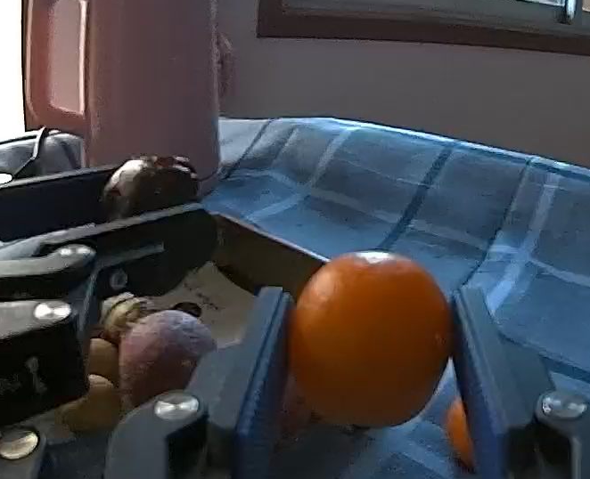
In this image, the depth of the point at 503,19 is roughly 58.9 in.
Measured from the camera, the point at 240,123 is 24.5 in away.
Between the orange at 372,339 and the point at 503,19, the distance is 66.0 in.
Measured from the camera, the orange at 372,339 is 4.1 in away.
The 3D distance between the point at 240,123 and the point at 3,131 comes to 32.0 in.
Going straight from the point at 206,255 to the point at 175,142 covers 14.0 in.
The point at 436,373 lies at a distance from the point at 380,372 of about 0.5 in.
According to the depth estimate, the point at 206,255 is 6.1 in from the camera.
